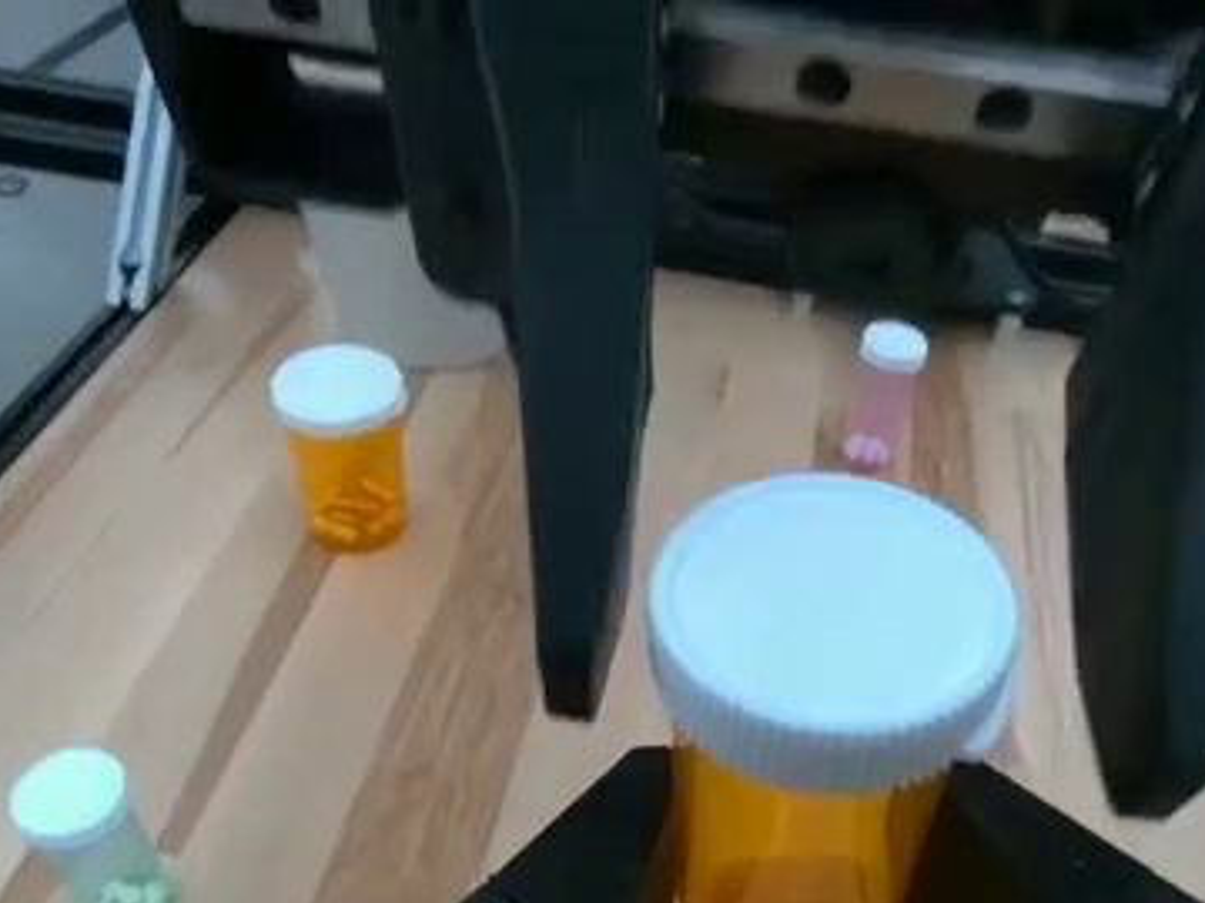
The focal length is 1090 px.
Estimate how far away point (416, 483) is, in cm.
44.7
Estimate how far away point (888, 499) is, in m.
0.088
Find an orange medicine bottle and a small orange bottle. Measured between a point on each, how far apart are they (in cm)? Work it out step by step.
Orange medicine bottle: pixel (831, 586), depth ≈ 8.1 cm
Small orange bottle: pixel (339, 389), depth ≈ 37.8 cm
Difference across the image ≈ 14.9 cm
Depth difference = 37.8 - 8.1 = 29.7 cm
Total distance = √(difference across the image² + depth difference²) = √(14.9² + 29.7²) = 33.2 cm
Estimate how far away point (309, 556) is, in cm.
41.3
